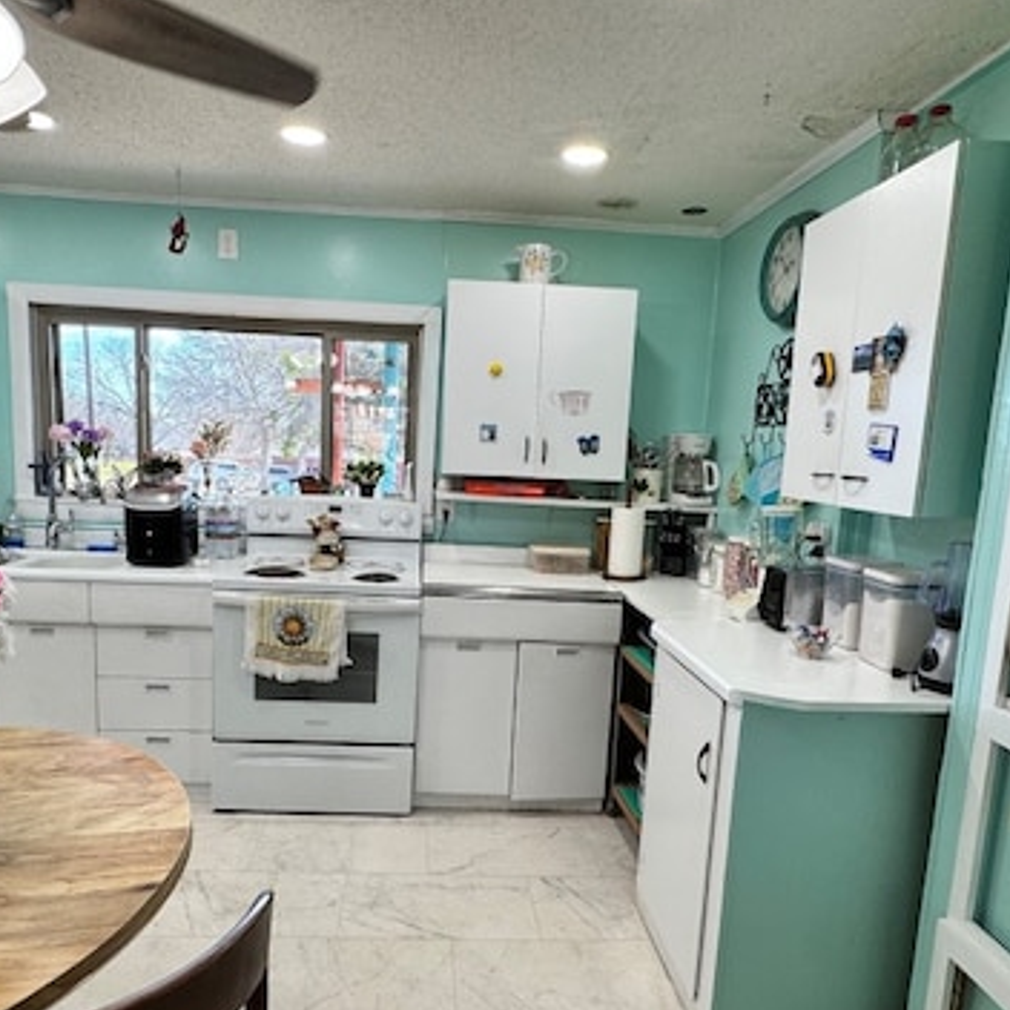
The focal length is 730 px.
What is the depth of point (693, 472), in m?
3.299
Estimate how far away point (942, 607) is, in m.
1.716
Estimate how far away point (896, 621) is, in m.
1.863
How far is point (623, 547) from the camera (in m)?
3.039
